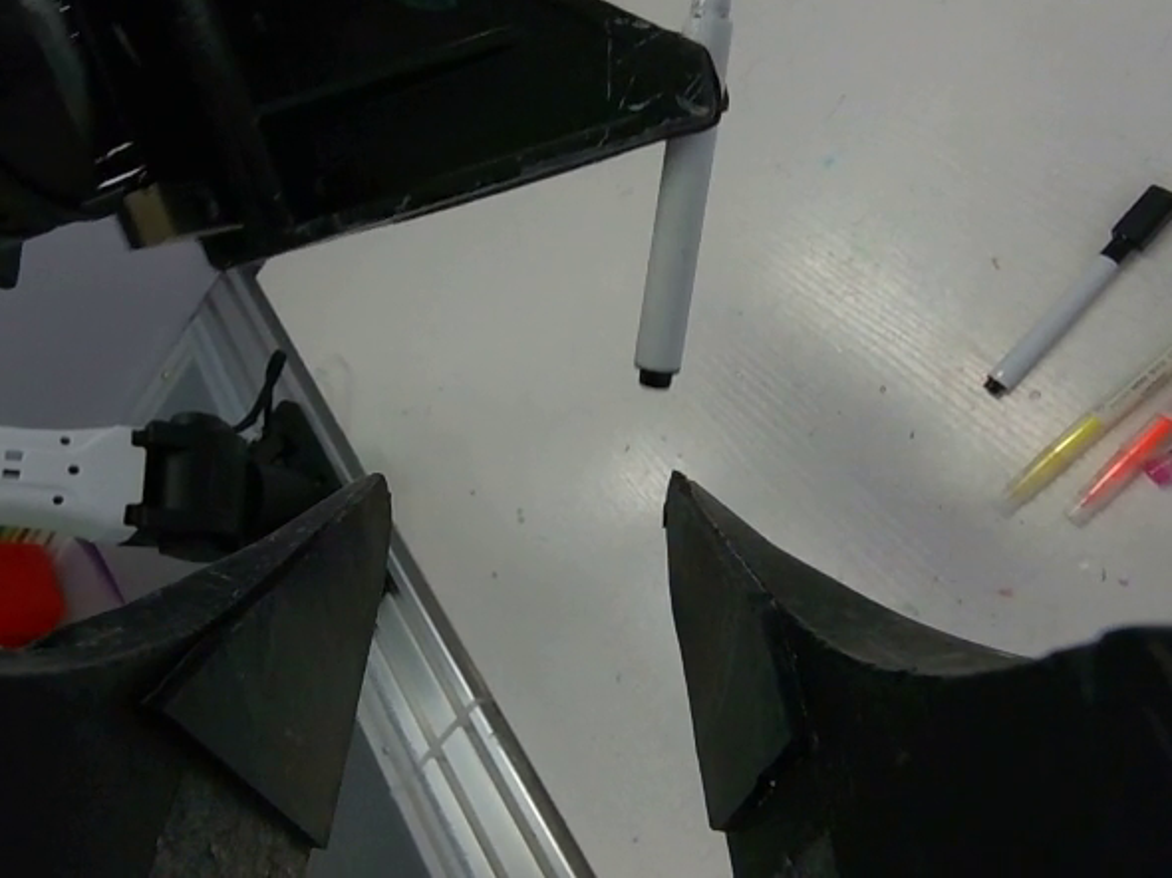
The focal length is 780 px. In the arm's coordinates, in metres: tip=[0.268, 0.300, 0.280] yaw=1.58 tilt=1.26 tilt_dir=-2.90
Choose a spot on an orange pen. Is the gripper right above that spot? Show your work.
Orange pen: at (1139, 451)
Where the gripper would land: (890, 583)
Offset right in the image ~ 0.102 m
Offset up in the image ~ 0.046 m
Image right, in the arm's axes = (cos(yaw), sin(yaw)) = (cos(1.58), sin(1.58)) = (-0.009, 1.000)
Image up, in the arm's axes = (-sin(yaw), cos(yaw)) = (-1.000, -0.009)
Move = offset right * image right + offset up * image up = 0.102 * (-0.009, 1.000) + 0.046 * (-1.000, -0.009) = (-0.047, 0.102) m
Goal = tip + move = (0.268, 0.300) + (-0.047, 0.102) = (0.221, 0.402) m
Distance to move = sqrt((-0.047)**2 + 0.102**2) = 0.112 m
Lined up (within 0.02 m)? 0.112 >= 0.02, so no
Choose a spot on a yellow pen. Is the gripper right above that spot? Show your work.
Yellow pen: at (1089, 430)
Where the gripper would land: (890, 583)
Offset right in the image ~ 0.088 m
Offset up in the image ~ 0.057 m
Image right, in the arm's axes = (cos(yaw), sin(yaw)) = (cos(1.58), sin(1.58)) = (-0.009, 1.000)
Image up, in the arm's axes = (-sin(yaw), cos(yaw)) = (-1.000, -0.009)
Move = offset right * image right + offset up * image up = 0.088 * (-0.009, 1.000) + 0.057 * (-1.000, -0.009) = (-0.058, 0.087) m
Goal = tip + move = (0.268, 0.300) + (-0.058, 0.087) = (0.210, 0.387) m
Distance to move = sqrt((-0.058)**2 + 0.087**2) = 0.105 m
Lined up (within 0.02 m)? 0.105 >= 0.02, so no
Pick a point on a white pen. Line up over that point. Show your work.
White pen: at (688, 157)
Where the gripper would land: (890, 583)
Offset right in the image ~ 0.037 m (as if seen from straight overhead; perspective puts the point's pixel left of the landing spot)
Offset up in the image ~ 0.061 m
Image right, in the arm's axes = (cos(yaw), sin(yaw)) = (cos(1.58), sin(1.58)) = (-0.009, 1.000)
Image up, in the arm's axes = (-sin(yaw), cos(yaw)) = (-1.000, -0.009)
Move = offset right * image right + offset up * image up = 0.037 * (-0.009, 1.000) + 0.061 * (-1.000, -0.009) = (-0.061, 0.036) m
Goal = tip + move = (0.268, 0.300) + (-0.061, 0.036) = (0.207, 0.336) m
Distance to move = sqrt((-0.061)**2 + 0.036**2) = 0.071 m
Lined up before moving (within 0.02 m)? 0.071 >= 0.02, so no
